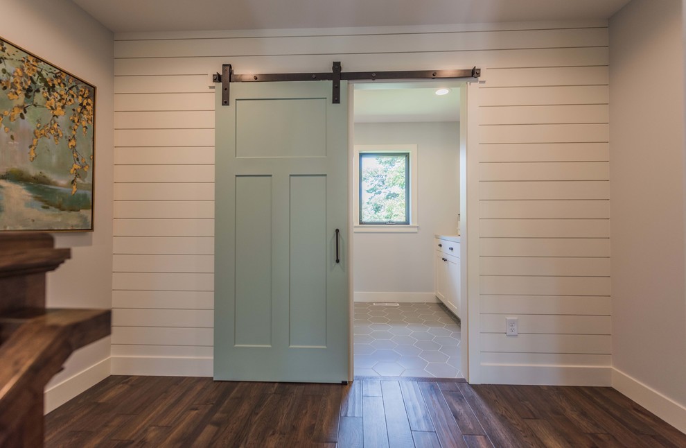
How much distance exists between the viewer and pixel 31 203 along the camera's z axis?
1690 millimetres

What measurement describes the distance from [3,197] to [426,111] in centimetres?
384

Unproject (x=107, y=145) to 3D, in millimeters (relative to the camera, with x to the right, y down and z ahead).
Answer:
(-1647, -549, 2189)

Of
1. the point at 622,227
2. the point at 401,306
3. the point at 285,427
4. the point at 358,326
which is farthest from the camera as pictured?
the point at 401,306

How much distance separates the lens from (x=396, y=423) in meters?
1.71

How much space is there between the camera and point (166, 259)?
224cm

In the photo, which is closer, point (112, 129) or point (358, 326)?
point (112, 129)

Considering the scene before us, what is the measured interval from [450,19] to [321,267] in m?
1.90

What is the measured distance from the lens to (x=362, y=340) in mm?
2928

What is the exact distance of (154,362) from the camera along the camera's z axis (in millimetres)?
2221

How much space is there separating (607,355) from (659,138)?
4.61ft

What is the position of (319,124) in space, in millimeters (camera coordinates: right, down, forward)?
(-165, -688, 2170)

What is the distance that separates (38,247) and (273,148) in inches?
75.3

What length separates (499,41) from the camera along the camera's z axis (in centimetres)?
215

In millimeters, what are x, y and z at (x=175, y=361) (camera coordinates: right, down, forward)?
(-1183, 972, 2217)

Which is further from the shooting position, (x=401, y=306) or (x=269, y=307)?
(x=401, y=306)

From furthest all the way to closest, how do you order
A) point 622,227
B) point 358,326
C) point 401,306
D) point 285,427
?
point 401,306
point 358,326
point 622,227
point 285,427

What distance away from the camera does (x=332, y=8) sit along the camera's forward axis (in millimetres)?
2027

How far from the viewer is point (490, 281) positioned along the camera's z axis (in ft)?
7.07

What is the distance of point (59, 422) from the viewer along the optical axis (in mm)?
1688

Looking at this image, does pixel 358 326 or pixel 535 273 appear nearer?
pixel 535 273

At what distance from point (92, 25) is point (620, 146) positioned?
3551 mm

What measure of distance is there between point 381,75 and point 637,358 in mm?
2406
